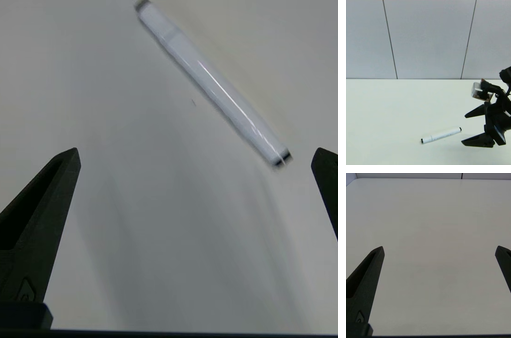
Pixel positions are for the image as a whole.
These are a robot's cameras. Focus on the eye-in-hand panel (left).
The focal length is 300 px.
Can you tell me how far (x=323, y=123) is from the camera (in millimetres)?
224

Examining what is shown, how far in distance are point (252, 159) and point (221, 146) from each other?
0.081 feet

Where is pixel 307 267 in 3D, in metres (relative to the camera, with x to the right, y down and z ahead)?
(0.098, 0.069, 0.213)

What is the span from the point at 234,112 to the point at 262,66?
0.042 m

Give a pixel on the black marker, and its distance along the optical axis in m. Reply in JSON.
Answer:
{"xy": [211, 81], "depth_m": 0.232}

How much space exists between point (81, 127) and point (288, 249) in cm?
18.0

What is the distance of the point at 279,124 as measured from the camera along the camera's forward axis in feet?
0.742

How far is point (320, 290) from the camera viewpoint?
210mm

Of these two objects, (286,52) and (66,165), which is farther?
(286,52)

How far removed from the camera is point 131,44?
0.245m

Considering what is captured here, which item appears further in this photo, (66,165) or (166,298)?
(166,298)

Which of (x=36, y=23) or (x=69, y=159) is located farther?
(x=36, y=23)

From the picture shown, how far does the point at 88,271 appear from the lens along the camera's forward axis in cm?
22.4

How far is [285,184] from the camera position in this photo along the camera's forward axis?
22.2cm

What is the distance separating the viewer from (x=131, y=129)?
0.234 m

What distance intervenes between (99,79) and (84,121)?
0.118 feet

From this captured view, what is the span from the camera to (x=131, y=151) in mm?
231

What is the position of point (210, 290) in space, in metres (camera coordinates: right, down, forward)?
(0.030, 0.088, 0.219)
